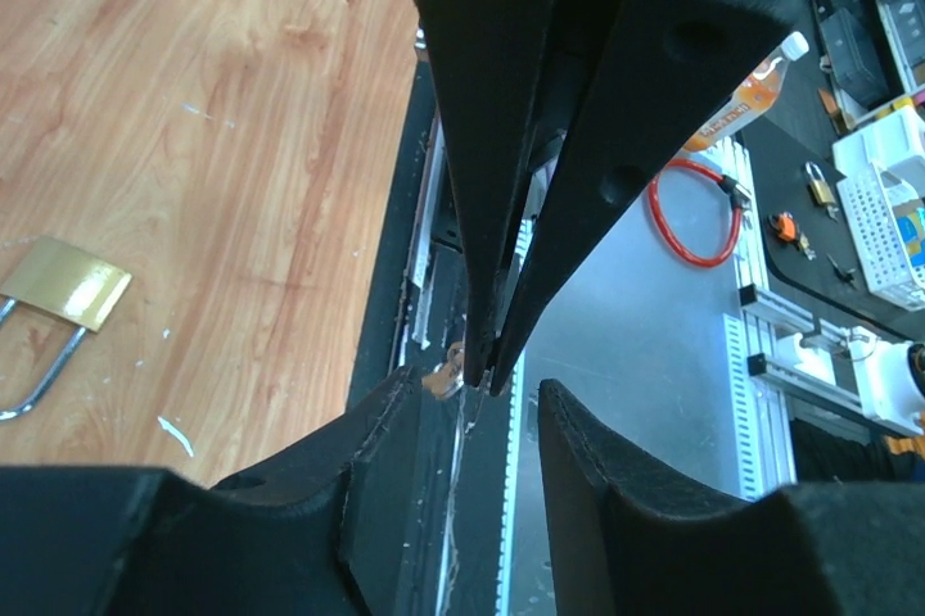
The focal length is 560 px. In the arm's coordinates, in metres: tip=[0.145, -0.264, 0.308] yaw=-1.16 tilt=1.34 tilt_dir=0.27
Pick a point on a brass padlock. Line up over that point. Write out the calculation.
Brass padlock: at (63, 281)
Going straight down, the gripper lands at: (477, 382)
Offset right in the image ≈ -0.147 m
Offset up in the image ≈ 0.114 m
Image right, in the arm's axes = (cos(yaw), sin(yaw)) = (cos(-1.16), sin(-1.16)) = (0.399, -0.917)
Image up, in the arm's axes = (-sin(yaw), cos(yaw)) = (0.917, 0.399)
Move = offset right × image right + offset up × image up = -0.147 × (0.399, -0.917) + 0.114 × (0.917, 0.399) = (0.046, 0.180) m
New position = tip + move = (0.145, -0.264) + (0.046, 0.180) = (0.191, -0.084) m
Length of the move = √(0.046² + 0.180²) = 0.186 m
Lined up to begin with (within 0.02 m)? 0.186 ≥ 0.02, so no
